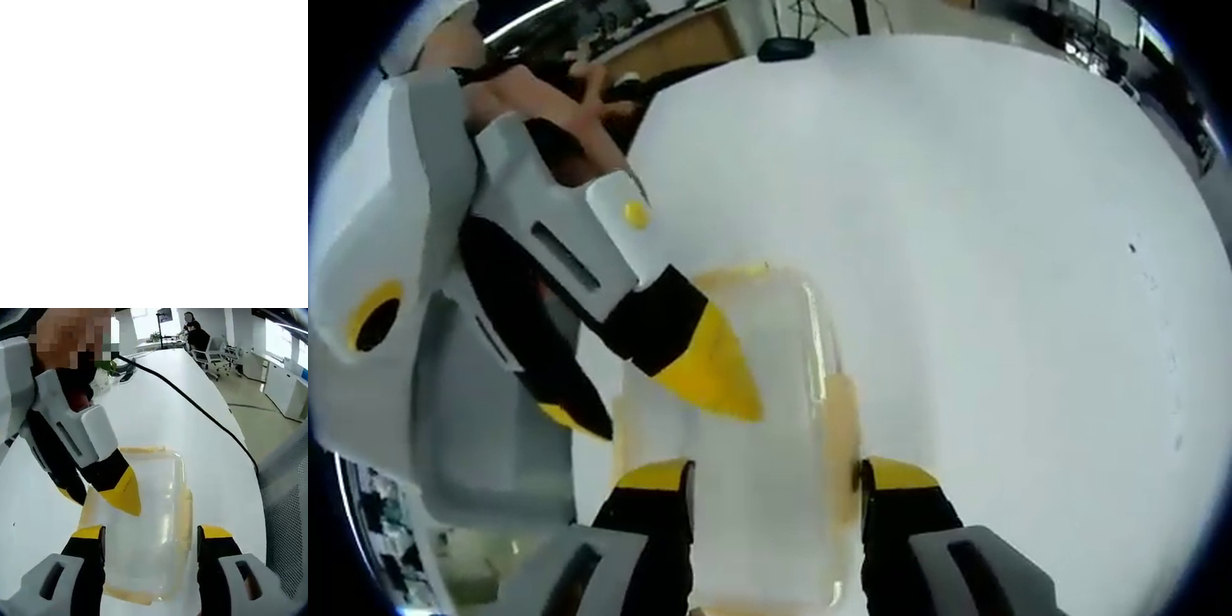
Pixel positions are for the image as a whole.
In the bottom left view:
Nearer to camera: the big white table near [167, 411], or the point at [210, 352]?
The big white table near [167, 411], by the look of it.
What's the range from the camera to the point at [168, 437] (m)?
0.287 meters, roughly.
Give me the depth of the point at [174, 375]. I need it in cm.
Estimated at 51.7 centimeters.
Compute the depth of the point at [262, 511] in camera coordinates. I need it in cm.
Looks like 16.0 centimeters.
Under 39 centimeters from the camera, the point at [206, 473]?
yep
